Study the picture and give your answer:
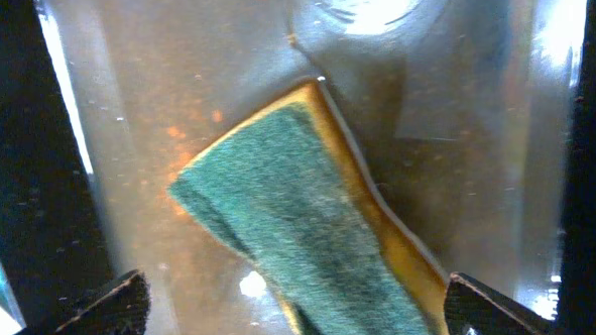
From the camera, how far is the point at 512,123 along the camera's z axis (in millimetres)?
101

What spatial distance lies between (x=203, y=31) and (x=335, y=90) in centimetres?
4.8

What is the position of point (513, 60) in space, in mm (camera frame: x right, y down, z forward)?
(64, -32, 96)

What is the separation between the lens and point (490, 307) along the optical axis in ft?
0.238

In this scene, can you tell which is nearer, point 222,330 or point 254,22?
point 254,22

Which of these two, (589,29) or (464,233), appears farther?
(464,233)

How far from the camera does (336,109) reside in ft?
0.354

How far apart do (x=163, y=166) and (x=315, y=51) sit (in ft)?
0.229

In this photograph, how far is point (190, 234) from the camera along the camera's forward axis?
130 mm

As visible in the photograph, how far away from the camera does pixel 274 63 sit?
10.7 cm

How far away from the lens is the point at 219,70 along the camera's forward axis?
0.111 m

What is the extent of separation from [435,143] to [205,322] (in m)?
0.119

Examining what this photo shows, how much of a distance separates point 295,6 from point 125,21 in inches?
2.32

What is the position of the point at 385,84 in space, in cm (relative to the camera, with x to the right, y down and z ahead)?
(2.8, -2.6, 10.4)

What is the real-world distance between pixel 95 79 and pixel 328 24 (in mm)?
86

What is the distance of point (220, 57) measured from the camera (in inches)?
4.30

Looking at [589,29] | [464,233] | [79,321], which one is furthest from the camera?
[464,233]

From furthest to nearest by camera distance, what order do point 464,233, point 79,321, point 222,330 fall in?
point 222,330 > point 464,233 > point 79,321

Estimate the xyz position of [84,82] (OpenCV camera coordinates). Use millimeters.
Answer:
(-78, -31, 119)

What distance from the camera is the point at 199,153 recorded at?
120 mm

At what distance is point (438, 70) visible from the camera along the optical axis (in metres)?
0.100

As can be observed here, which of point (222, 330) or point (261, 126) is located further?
point (222, 330)
